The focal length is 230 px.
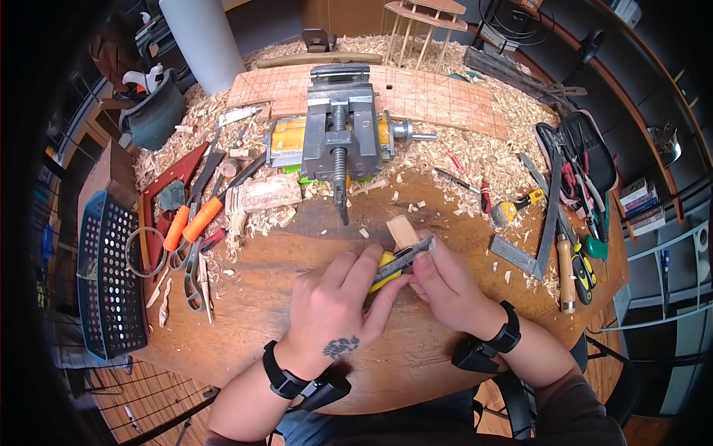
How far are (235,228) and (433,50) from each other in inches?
22.26

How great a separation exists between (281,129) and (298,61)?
178 millimetres

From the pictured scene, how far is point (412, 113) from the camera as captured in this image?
34.4 cm

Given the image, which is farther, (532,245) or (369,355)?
(532,245)

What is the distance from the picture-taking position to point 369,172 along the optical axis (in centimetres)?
26.0

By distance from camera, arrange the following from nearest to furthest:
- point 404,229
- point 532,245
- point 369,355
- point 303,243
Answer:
point 404,229 < point 369,355 < point 303,243 < point 532,245

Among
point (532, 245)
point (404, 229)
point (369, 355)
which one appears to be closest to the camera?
point (404, 229)

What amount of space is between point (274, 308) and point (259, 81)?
1.318ft

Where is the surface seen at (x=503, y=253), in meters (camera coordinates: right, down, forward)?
(0.192, 0.024, 0.318)

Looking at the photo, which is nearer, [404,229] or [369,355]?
[404,229]

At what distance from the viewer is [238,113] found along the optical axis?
322 millimetres

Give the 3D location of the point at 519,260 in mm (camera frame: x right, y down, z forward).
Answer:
(224, 36, 315)

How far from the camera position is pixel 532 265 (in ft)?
1.043

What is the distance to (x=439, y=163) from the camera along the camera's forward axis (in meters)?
0.343

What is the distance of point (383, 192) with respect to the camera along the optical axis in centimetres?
32.7

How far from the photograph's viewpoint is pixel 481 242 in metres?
0.325

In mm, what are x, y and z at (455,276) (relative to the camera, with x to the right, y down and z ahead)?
(75, 38, 214)

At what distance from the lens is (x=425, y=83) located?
34.3 centimetres

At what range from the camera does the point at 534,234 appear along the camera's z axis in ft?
1.114

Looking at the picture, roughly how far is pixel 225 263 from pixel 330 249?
0.164 m

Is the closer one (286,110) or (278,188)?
(278,188)

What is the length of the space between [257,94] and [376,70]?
0.225 metres

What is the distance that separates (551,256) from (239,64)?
775 mm
